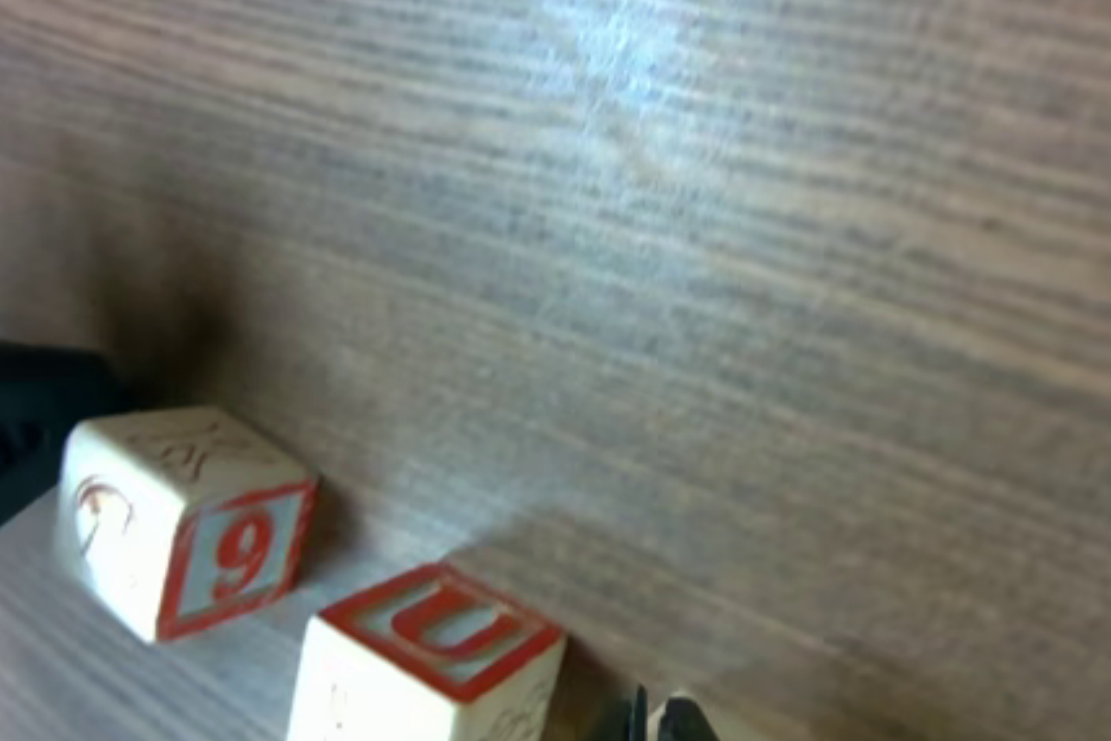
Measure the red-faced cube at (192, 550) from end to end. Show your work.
True size: about 4.1 cm
Opposite edges: (178, 409), (200, 628)
Size in pixels = sqrt((200 - 178)^2 + (628 - 409)^2) = 220 px
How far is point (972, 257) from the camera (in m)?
0.106
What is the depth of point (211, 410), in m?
0.167
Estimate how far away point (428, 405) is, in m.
0.147
